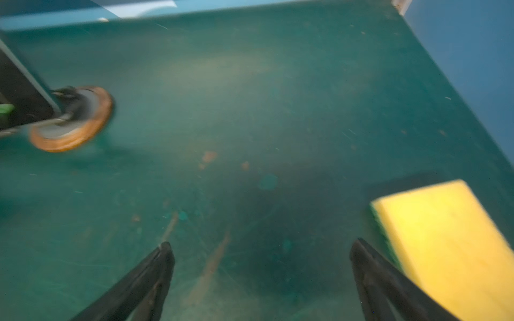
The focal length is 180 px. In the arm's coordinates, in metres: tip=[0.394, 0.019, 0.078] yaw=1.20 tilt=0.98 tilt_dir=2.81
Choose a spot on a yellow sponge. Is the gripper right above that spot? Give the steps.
Yellow sponge: pixel (445, 244)
Spot straight below the gripper: (260, 253)
Error right in the image ≈ 0.134 m
Error up in the image ≈ 0.004 m
Image right, in the arm's axes = (cos(yaw), sin(yaw)) = (cos(1.20), sin(1.20)) = (0.362, 0.932)
Image up, in the arm's axes = (-sin(yaw), cos(yaw)) = (-0.932, 0.362)
Move = error right · image right + error up · image up = 0.134 · (0.362, 0.932) + 0.004 · (-0.932, 0.362) = (0.045, 0.126) m
New position = tip + move = (0.394, 0.019) + (0.045, 0.126) = (0.439, 0.145) m
Length of the move = √(0.045² + 0.126²) = 0.134 m
Lined up (within 0.02 m)? 0.134 ≥ 0.02, so no
